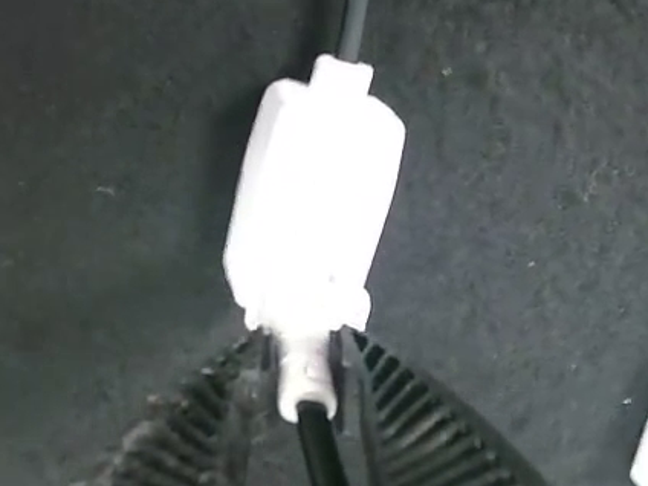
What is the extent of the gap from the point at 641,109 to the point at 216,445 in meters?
0.130

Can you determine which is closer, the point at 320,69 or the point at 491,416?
the point at 320,69

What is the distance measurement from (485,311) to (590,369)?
0.040m

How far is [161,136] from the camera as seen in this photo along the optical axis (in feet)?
0.517

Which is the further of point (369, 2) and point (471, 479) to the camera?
point (369, 2)

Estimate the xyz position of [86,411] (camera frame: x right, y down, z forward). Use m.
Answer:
(-0.062, 0.044, 0.184)

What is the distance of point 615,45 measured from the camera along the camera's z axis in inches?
6.29

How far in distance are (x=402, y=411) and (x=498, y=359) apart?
0.096 m

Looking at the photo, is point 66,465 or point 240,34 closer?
point 240,34

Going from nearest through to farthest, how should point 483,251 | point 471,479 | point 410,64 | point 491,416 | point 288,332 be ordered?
point 471,479
point 288,332
point 410,64
point 483,251
point 491,416

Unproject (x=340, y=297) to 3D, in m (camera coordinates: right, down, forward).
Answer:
(0.003, 0.012, 0.147)

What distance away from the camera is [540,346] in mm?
192

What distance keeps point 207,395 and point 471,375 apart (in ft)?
0.343

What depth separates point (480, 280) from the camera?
182mm

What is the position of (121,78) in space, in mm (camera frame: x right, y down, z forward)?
(-43, -35, 152)

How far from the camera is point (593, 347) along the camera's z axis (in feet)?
0.638

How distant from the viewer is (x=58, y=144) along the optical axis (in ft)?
0.512

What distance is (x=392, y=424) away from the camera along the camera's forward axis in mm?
103

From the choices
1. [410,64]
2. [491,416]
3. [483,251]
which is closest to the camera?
[410,64]

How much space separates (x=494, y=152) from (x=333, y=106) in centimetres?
4.8

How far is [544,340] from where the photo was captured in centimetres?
19.2

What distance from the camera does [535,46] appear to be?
0.158 metres
